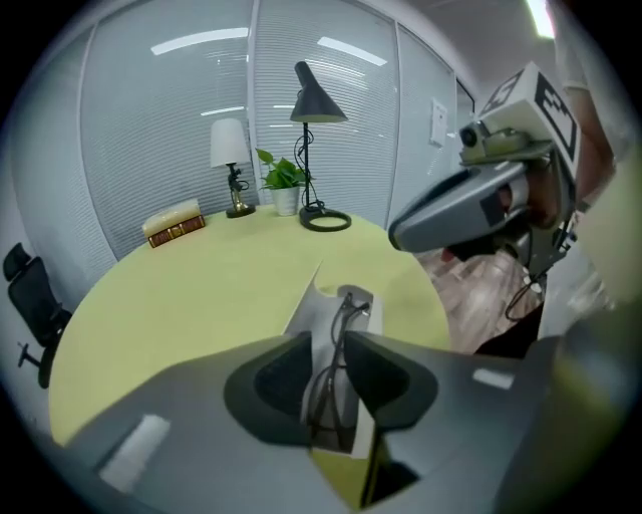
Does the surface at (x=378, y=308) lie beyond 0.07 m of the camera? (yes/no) Yes.
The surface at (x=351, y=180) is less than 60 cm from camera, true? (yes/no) No.
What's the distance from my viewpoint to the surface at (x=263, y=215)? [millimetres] 545 mm.
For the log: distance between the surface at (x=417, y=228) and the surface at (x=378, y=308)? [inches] 4.6 in.
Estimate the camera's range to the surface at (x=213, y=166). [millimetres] 438 mm.
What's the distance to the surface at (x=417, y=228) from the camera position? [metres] 0.092 m.
